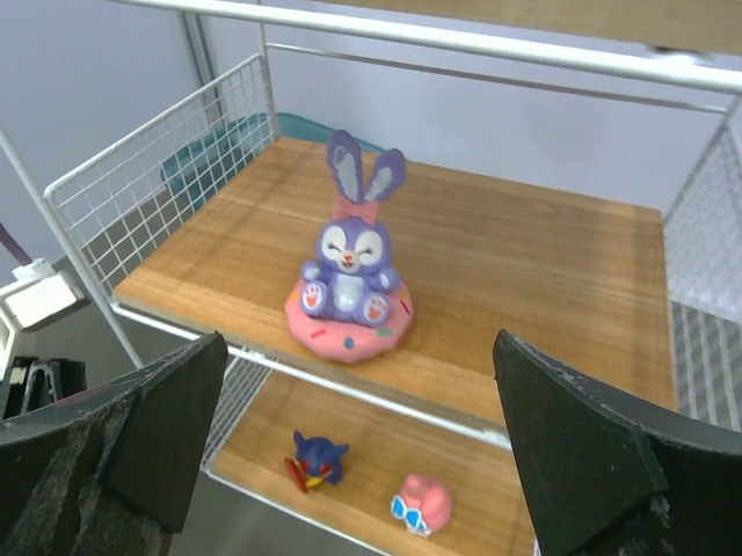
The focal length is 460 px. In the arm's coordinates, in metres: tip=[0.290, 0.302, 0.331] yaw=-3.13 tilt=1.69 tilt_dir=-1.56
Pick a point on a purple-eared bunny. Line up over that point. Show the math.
Purple-eared bunny: pixel (351, 277)
Spot straight below the gripper: (362, 439)
Gap right in the picture: about -0.005 m
Gap up in the picture: about 0.065 m
Picture right, in the arm's axes = (cos(yaw), sin(yaw)) = (cos(-3.13), sin(-3.13)) = (-1.000, -0.012)
Picture up, in the arm's axes = (-sin(yaw), cos(yaw)) = (0.012, -1.000)
Move = gap right * picture right + gap up * picture up = -0.005 * (-1.000, -0.012) + 0.065 * (0.012, -1.000) = (0.006, -0.065) m
Target = tip + move = (0.290, 0.302) + (0.006, -0.065) = (0.296, 0.237) m
Distance to move = sqrt(0.006^2 + (-0.065)^2) = 0.065 m
Lined up to begin with (within 0.02 m)? 0.065 >= 0.02, so no
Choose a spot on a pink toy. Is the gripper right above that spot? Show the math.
Pink toy: pixel (423, 504)
Spot straight below the gripper: (362, 439)
Gap right in the picture: about 0.043 m
Gap up in the picture: about 0.038 m, after correcting for the viewing angle (in raw pixels, the point is below the landing spot)
Picture right, in the arm's axes = (cos(yaw), sin(yaw)) = (cos(-3.13), sin(-3.13)) = (-1.000, -0.012)
Picture up, in the arm's axes = (-sin(yaw), cos(yaw)) = (0.012, -1.000)
Move = gap right * picture right + gap up * picture up = 0.043 * (-1.000, -0.012) + 0.038 * (0.012, -1.000) = (-0.043, -0.039) m
Target = tip + move = (0.290, 0.302) + (-0.043, -0.039) = (0.247, 0.263) m
Distance to move = sqrt((-0.043)^2 + (-0.039)^2) = 0.058 m
Lined up (within 0.02 m)? 0.058 >= 0.02, so no
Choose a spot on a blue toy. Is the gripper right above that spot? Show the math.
Blue toy: pixel (318, 463)
Spot straight below the gripper: (362, 439)
Gap right in the picture: about -0.040 m
Gap up in the picture: about 0.071 m, after correcting for the viewing angle (in raw pixels, the point is below the landing spot)
Picture right, in the arm's axes = (cos(yaw), sin(yaw)) = (cos(-3.13), sin(-3.13)) = (-1.000, -0.012)
Picture up, in the arm's axes = (-sin(yaw), cos(yaw)) = (0.012, -1.000)
Move = gap right * picture right + gap up * picture up = -0.040 * (-1.000, -0.012) + 0.071 * (0.012, -1.000) = (0.041, -0.071) m
Target = tip + move = (0.290, 0.302) + (0.041, -0.071) = (0.331, 0.231) m
Distance to move = sqrt(0.041^2 + (-0.071)^2) = 0.082 m
Lined up (within 0.02 m)? 0.082 >= 0.02, so no
